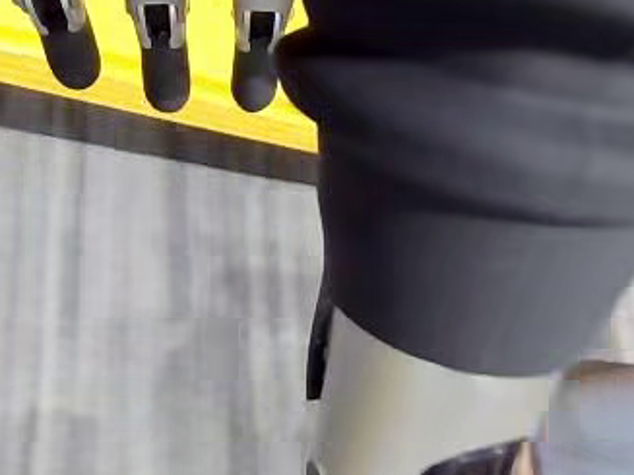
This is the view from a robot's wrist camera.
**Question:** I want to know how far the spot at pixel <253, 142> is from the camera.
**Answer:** 0.709m

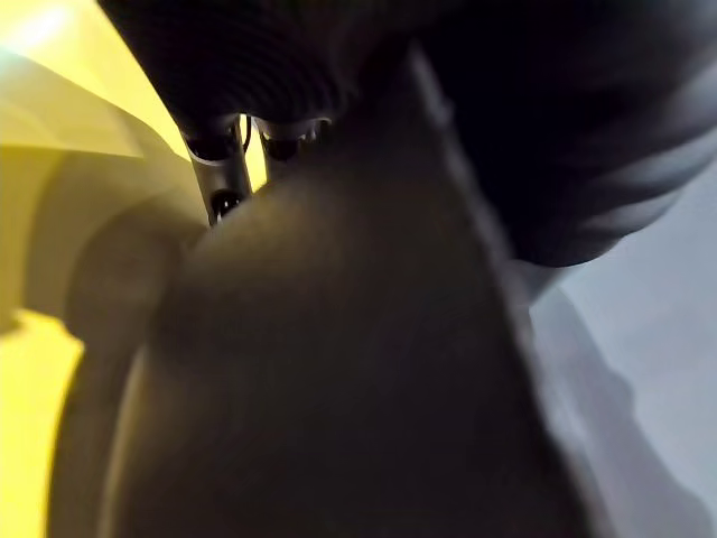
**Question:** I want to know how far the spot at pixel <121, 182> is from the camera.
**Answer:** 0.108m

